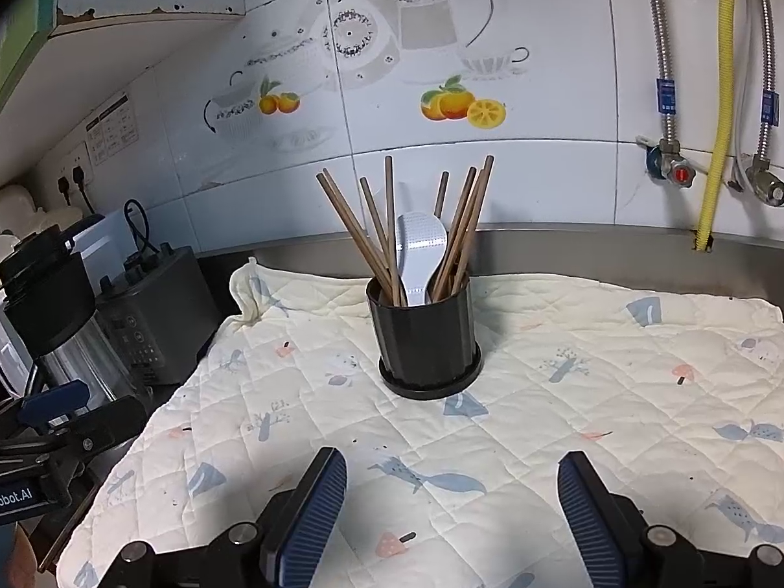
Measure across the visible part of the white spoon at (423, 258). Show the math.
Actual size ≈ 4.6 cm
Edge pixels: (398, 258), (442, 258)
Apparent size = 442 - 398 = 44 px
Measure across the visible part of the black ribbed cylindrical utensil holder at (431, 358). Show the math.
Actual size ≈ 9.5 cm
Edge pixels: (379, 343), (473, 327)
Apparent size = sqrt((473 - 379)^2 + (343 - 327)^2) = 95 px
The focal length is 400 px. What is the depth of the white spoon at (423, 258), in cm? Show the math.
Depth = focal length * actual size / apparent size = 400 * 4.6 / 44 = 41.8 cm
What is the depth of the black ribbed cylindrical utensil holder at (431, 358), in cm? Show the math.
Depth = focal length * actual size / apparent size = 400 * 9.5 / 95 = 40.0 cm
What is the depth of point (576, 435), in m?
0.35
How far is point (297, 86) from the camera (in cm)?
40.4
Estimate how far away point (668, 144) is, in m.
0.35
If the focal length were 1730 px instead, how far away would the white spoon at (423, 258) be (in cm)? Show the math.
Depth = focal length * actual size / apparent size = 1730 * 4.6 / 44 = 180.9 cm
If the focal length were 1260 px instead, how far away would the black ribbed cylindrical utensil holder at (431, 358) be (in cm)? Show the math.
Depth = focal length * actual size / apparent size = 1260 * 9.5 / 95 = 126.0 cm
